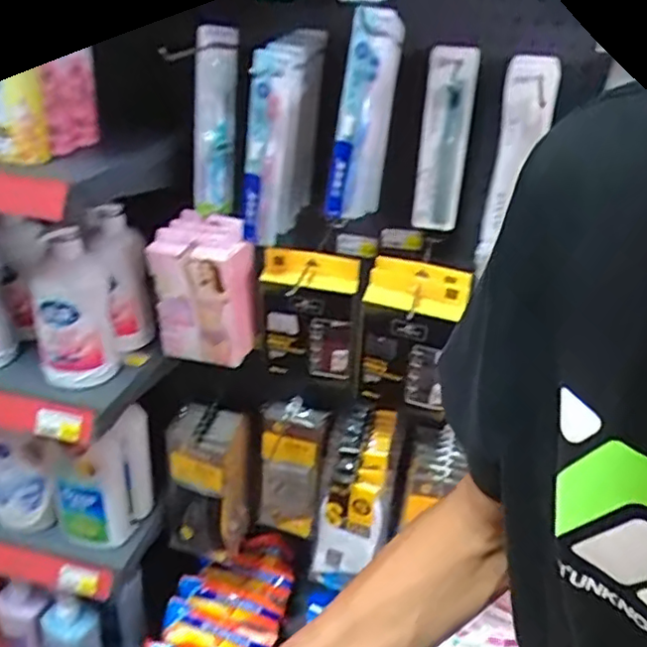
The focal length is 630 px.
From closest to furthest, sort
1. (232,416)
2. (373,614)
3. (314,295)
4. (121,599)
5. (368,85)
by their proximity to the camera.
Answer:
(373,614) → (368,85) → (314,295) → (232,416) → (121,599)

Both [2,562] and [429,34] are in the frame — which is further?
[2,562]

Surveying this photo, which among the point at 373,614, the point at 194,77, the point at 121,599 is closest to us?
the point at 373,614

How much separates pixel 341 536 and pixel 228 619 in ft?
1.15

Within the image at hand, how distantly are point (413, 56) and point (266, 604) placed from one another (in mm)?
998

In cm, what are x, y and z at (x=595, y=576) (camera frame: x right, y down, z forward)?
(12.1, 11.2, 28.1)

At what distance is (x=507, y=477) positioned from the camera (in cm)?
34.5

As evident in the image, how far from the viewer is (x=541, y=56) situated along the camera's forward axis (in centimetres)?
75.5

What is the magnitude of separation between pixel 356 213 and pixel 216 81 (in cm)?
24.7

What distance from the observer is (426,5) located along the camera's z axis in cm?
78.3

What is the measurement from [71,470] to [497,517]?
0.71 meters

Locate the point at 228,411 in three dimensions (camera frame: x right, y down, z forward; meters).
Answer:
(-0.155, 0.143, 1.032)

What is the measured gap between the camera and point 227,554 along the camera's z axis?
42.39 inches

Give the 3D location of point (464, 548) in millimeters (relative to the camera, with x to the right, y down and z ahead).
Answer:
(97, 154, 432)

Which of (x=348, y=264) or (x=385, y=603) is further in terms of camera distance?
(x=348, y=264)

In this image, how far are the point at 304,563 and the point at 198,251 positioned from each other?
732 millimetres

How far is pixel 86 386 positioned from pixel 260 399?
0.936ft

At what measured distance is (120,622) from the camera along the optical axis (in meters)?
1.20

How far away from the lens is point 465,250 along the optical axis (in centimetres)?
91.7

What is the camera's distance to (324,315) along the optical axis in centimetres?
87.3

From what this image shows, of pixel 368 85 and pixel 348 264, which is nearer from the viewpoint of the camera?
pixel 368 85

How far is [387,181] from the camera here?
2.784 feet

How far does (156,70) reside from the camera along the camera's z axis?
68.7cm
